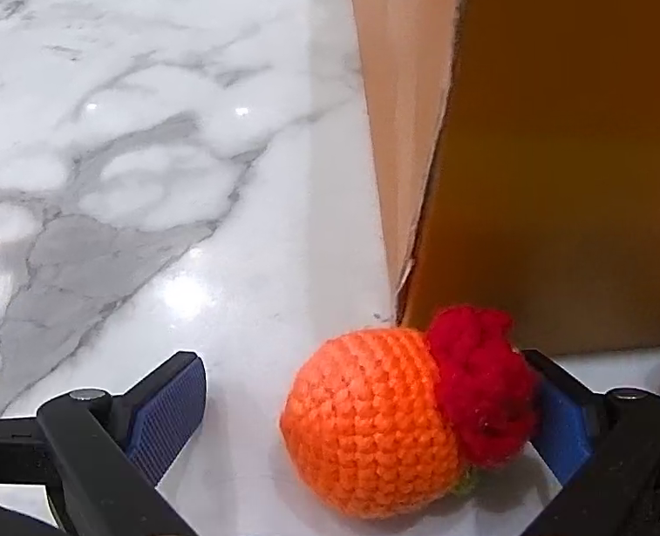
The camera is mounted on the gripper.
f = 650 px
Query: Check which of the marble table @ (10, 116) and the red tuft @ (483, 389) is farther from the camera.
Result: Looks like the marble table.
Query: Out of the point at (318, 173) and the point at (53, 418), which is closer in?
Result: The point at (53, 418) is nearer.
Query: i need the depth for the point at (105, 512)
Use cm.
Result: Close to 7.1 centimeters.
